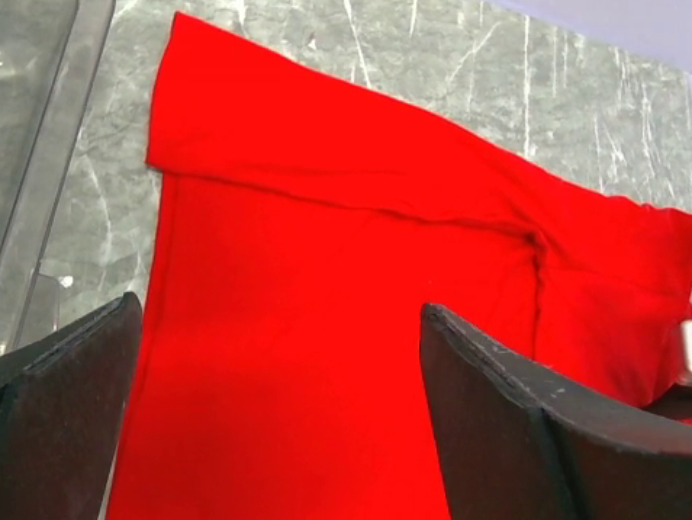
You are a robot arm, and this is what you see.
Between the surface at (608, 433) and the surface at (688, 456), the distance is two centimetres.
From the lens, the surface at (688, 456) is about five centimetres away.
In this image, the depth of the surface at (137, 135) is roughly thirty-four centimetres.
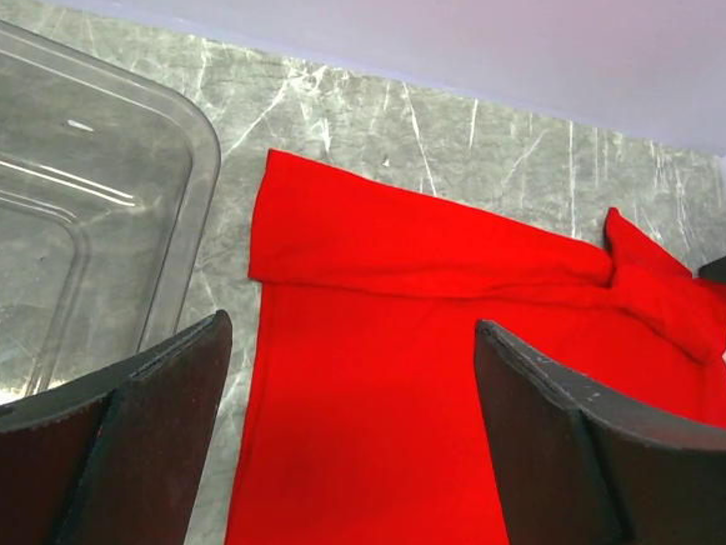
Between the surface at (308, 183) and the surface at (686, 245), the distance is fifty-four centimetres.
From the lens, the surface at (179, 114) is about twenty-eight centimetres away.
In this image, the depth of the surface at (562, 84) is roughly fifty-three centimetres.
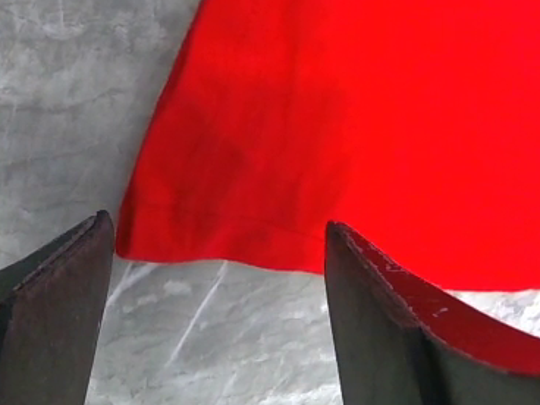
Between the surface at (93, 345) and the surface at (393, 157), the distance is eleven centimetres.
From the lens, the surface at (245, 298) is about nineteen centimetres away.
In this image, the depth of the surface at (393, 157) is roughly nineteen centimetres.
